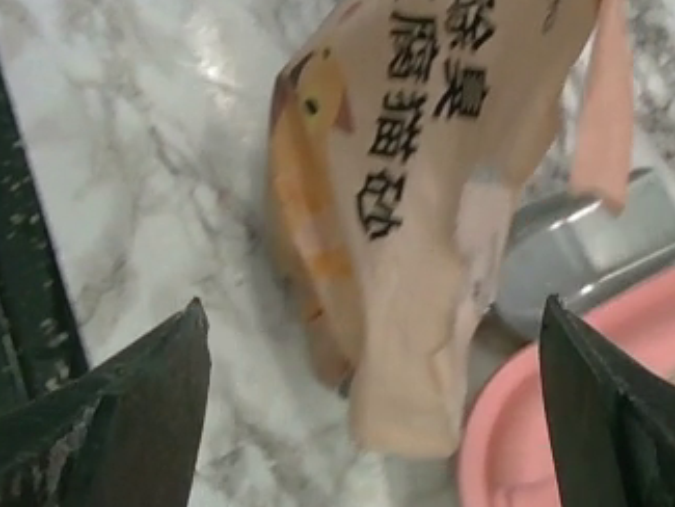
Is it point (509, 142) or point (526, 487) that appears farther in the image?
point (526, 487)

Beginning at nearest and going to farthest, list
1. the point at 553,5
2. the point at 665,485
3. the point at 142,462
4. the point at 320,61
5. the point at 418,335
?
the point at 665,485 < the point at 142,462 < the point at 553,5 < the point at 418,335 < the point at 320,61

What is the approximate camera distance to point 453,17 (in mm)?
295

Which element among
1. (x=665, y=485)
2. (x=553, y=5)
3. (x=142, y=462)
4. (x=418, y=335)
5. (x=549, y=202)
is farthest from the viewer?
(x=549, y=202)

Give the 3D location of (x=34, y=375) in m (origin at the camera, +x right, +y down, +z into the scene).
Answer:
(-0.157, 0.063, 0.440)

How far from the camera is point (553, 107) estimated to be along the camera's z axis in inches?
9.01

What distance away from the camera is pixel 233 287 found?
1.494ft

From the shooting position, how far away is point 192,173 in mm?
463

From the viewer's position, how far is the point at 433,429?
320 millimetres

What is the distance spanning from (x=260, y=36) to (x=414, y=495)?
0.28 m

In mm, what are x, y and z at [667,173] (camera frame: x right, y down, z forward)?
(215, -52, 514)

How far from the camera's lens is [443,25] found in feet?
0.98

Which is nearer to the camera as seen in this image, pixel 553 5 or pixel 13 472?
pixel 13 472

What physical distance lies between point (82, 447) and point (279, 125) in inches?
12.15

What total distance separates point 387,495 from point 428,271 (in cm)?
18.9

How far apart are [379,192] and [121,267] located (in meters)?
0.19

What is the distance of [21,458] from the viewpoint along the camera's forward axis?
86 mm

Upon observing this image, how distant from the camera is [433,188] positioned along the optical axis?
304mm

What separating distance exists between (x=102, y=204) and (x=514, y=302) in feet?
0.78

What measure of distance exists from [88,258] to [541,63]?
0.925 ft

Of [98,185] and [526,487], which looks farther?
[98,185]

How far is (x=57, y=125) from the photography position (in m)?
0.46

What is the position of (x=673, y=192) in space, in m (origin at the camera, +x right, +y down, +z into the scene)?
(0.218, -0.040, 0.511)
